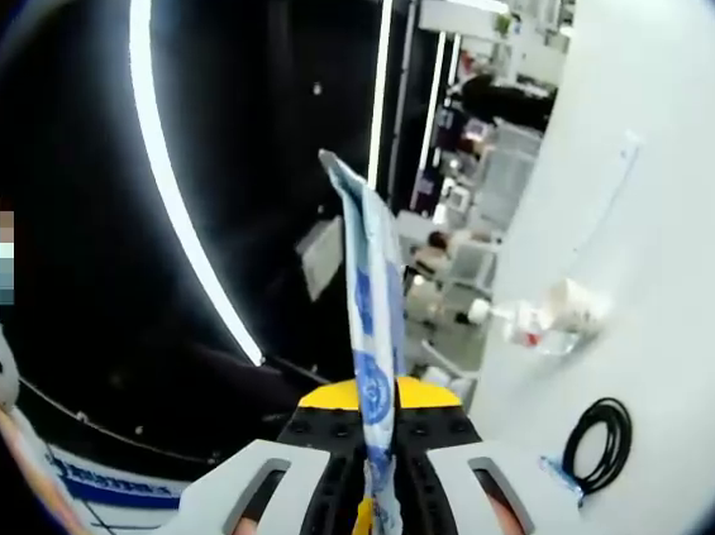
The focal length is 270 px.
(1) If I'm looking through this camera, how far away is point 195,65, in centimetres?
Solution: It's about 129.6 cm away.
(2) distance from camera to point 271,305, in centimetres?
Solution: 326.2 cm.
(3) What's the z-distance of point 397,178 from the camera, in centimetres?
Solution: Point 397,178 sits about 529.3 cm away.
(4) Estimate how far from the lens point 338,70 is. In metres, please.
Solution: 2.563 m, roughly.
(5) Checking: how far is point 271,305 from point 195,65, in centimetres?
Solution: 277.8 cm or so.
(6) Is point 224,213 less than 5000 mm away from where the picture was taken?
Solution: yes
